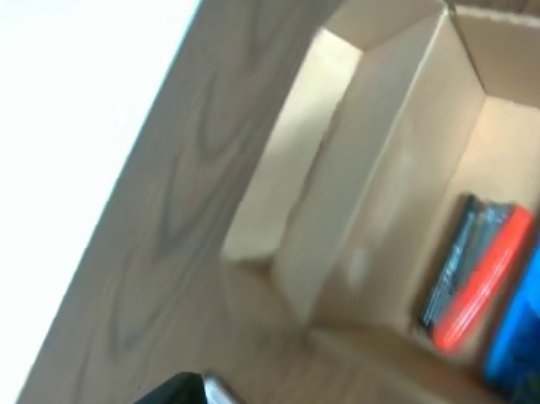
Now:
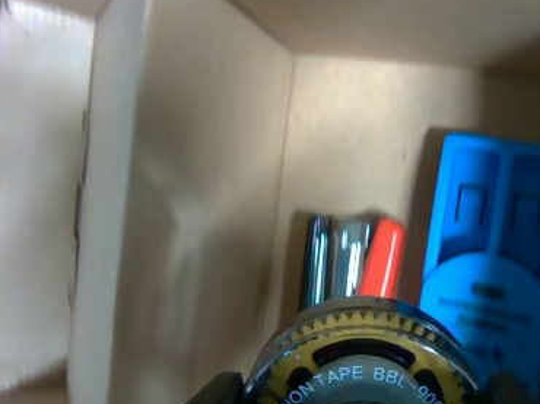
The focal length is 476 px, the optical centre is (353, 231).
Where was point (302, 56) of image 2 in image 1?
[491, 96]
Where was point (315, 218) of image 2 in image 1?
[474, 198]
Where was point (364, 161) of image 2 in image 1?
[515, 171]
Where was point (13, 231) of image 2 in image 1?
[275, 163]
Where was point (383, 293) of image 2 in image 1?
[508, 253]
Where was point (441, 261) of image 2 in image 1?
out of view
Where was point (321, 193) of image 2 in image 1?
[481, 185]
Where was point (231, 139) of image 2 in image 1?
[439, 131]
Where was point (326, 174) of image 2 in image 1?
[486, 175]
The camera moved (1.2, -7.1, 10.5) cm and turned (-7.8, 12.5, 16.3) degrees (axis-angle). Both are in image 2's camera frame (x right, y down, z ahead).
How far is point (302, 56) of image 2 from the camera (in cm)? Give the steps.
In image 1: (491, 96)
Lens distortion: small
Corrected for the turn = (491, 96) rotated by (7.8, -12.5, -16.3) degrees = (336, 9)
Parallax in y = 9 − 56 = -47 px
Pixels from centre = 9 − 231 = -222 px
Depth = (focal length × move down − pixels from centre × move ahead) ÷ parallax = (476 × (-7.1) − (-222) × 10.5) ÷ (-47) = (-3379.6 − (-2331)) ÷ (-47) = -1048.6 ÷ (-47) = 22.3 cm
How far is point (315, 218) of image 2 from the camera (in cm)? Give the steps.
In image 1: (474, 198)
Lens distortion: small
Corrected for the turn = (474, 198) rotated by (7.8, -12.5, -16.3) degrees = (347, 116)
Parallax in y = 116 − 218 = -102 px
Pixels from centre = 116 − 231 = -115 px
Depth = (focal length × move down − pixels from centre × move ahead) ÷ parallax = (476 × (-7.1) − (-115) × 10.5) ÷ (-102) = (-3379.6 − (-1207.5)) ÷ (-102) = -2172.1 ÷ (-102) = 21.3 cm
